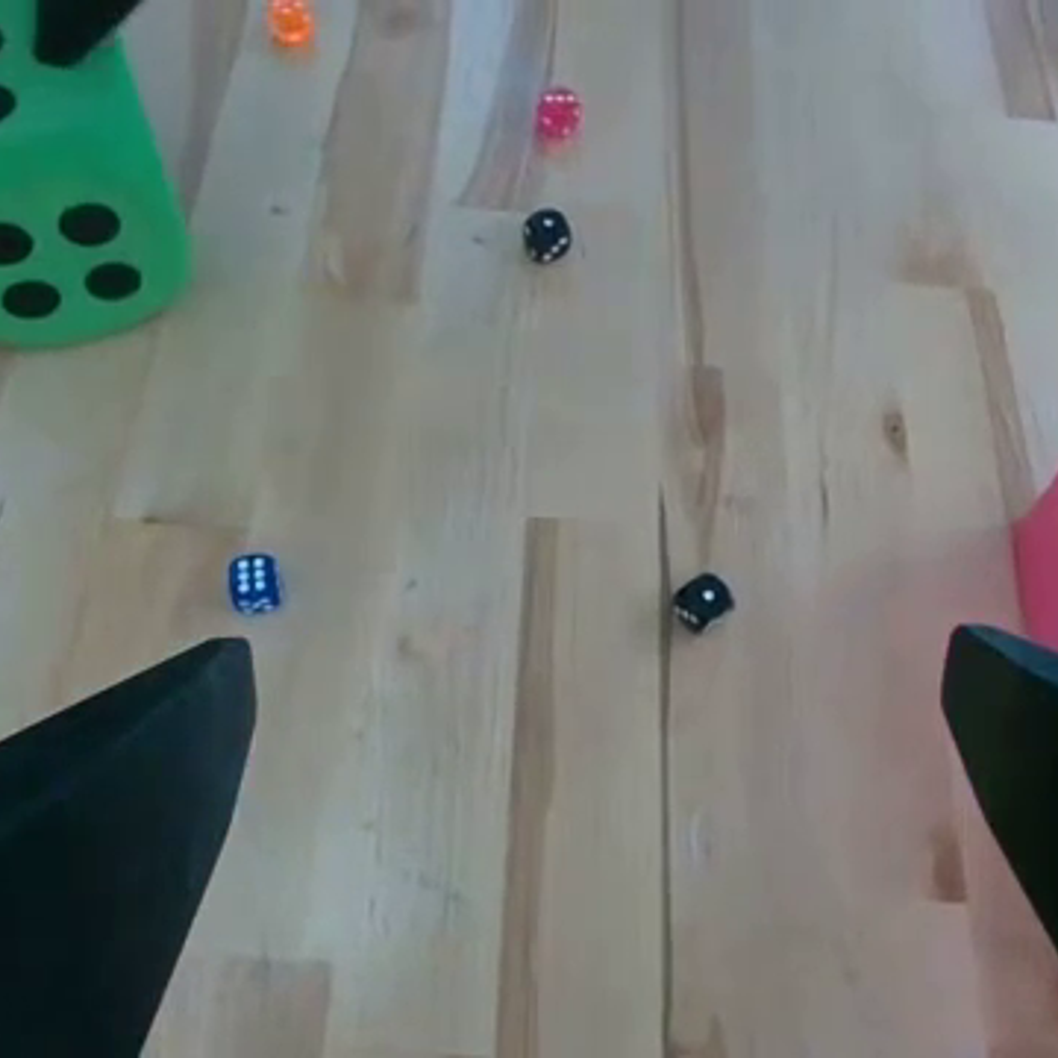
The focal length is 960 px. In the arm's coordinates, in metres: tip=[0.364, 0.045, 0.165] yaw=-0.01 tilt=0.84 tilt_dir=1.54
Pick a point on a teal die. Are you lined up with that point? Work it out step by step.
Teal die: at (13, 171)
Spot straight below the gripper: (557, 885)
Error right in the picture ≈ -0.153 m
Error up in the picture ≈ 0.174 m
Picture right, in the arm's axes = (cos(yaw), sin(yaw)) = (cos(-0.01), sin(-0.01)) = (1.000, -0.010)
Picture up, in the arm's axes = (-sin(yaw), cos(yaw)) = (0.010, 1.000)
Move = error right * picture right + error up * picture up = -0.153 * (1.000, -0.010) + 0.174 * (0.010, 1.000) = (-0.151, 0.176) m
New position = tip + move = (0.364, 0.045) + (-0.151, 0.176) = (0.213, 0.221) m
Length of the move = sqrt((-0.151)^2 + 0.176^2) = 0.232 m
Lined up (within 0.02 m)? 0.232 >= 0.02, so no
